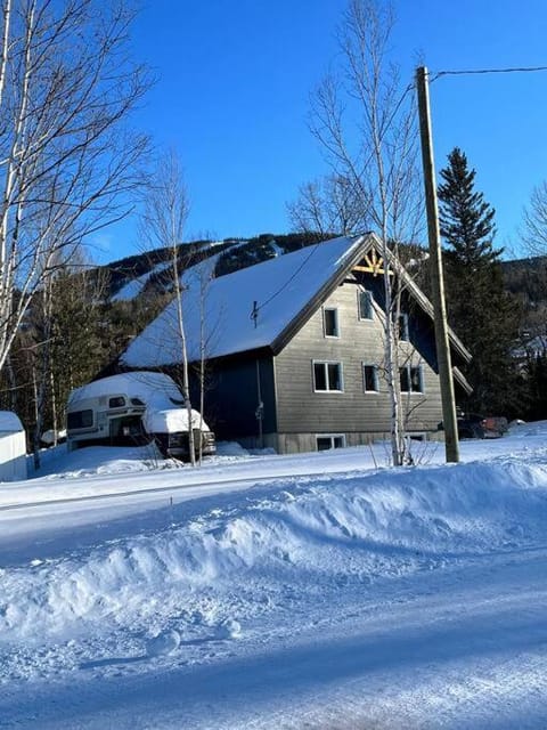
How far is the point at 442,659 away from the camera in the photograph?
15.4 ft

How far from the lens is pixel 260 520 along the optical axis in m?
8.03

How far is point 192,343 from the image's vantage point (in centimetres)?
3156

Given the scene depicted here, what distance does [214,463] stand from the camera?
22672 millimetres

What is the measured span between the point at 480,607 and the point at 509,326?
4499 cm

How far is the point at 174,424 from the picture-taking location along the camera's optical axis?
25828 millimetres

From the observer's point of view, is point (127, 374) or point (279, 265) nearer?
point (127, 374)

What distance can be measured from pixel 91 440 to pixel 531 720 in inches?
1025

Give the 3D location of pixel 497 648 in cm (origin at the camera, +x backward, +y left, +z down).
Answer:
(-484, -138, 174)

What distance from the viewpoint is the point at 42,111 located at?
390 inches

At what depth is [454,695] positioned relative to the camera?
416 cm

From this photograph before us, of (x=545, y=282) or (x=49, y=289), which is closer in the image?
(x=49, y=289)

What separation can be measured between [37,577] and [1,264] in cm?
486

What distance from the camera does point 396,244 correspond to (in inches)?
687

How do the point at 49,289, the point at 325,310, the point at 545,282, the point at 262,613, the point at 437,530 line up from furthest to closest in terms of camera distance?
the point at 545,282 → the point at 325,310 → the point at 49,289 → the point at 437,530 → the point at 262,613

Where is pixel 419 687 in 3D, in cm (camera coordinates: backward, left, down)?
(-428, -80, 175)

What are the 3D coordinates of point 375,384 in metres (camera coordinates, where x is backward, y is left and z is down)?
(-31.62, -4.11, 0.80)

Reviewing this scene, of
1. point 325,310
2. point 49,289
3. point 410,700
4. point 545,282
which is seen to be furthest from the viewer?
point 545,282

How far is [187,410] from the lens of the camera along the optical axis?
25.0 m

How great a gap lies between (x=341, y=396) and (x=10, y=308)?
2048 centimetres

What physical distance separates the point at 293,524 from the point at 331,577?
1011mm

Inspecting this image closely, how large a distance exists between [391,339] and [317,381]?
1315cm

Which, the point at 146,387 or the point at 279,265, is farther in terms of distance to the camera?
the point at 279,265
